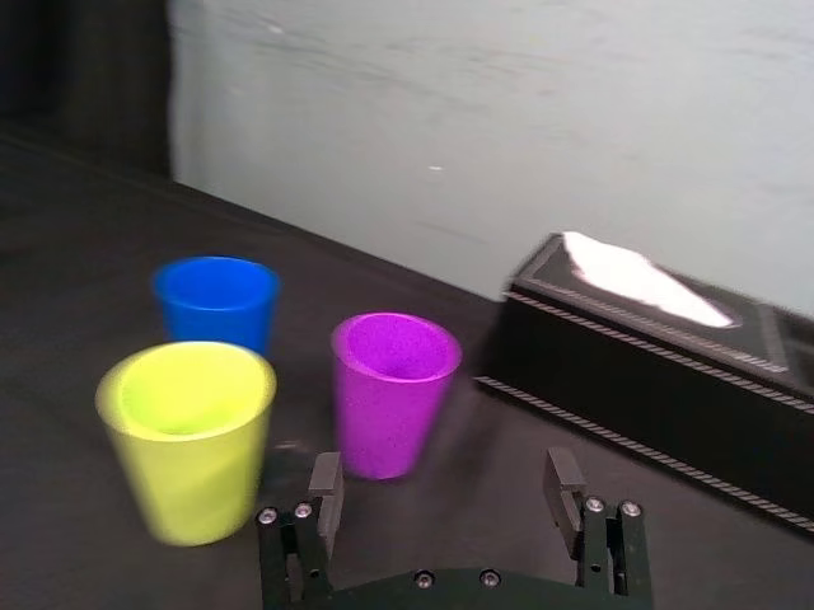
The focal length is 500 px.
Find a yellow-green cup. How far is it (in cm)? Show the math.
Location: (185, 407)
Endpoints: (165, 345), (242, 523)
Apparent size = √((242 − 165)² + (523 − 345)²) = 194 px
True size ≈ 9.6 cm
Distance = focal length × true size / apparent size = 500 × 9.6 / 194 = 24.7 cm
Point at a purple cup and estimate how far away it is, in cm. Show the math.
Location: (397, 359)
Endpoints: (394, 313), (404, 474)
Apparent size = √((404 − 394)² + (474 − 313)²) = 161 px
True size ≈ 9.5 cm
Distance = focal length × true size / apparent size = 500 × 9.5 / 161 = 29.5 cm
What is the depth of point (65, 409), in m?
0.295
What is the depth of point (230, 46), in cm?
84.6
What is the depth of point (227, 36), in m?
0.841
